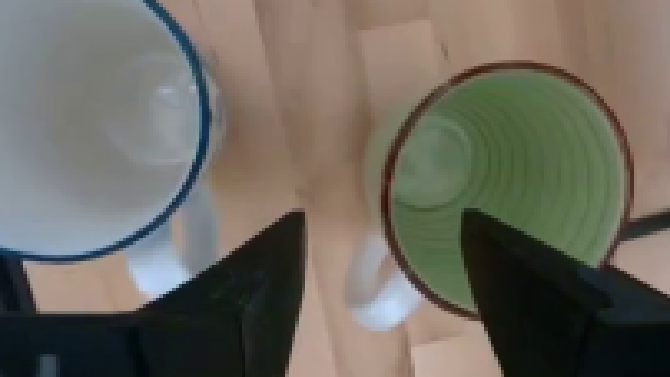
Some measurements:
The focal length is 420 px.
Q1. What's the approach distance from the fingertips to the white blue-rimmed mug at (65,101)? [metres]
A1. 0.073

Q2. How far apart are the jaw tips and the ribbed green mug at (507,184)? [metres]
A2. 0.115

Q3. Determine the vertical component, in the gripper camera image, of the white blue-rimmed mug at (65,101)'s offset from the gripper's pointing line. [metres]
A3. up 0.016

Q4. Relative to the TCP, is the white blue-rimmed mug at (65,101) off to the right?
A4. no

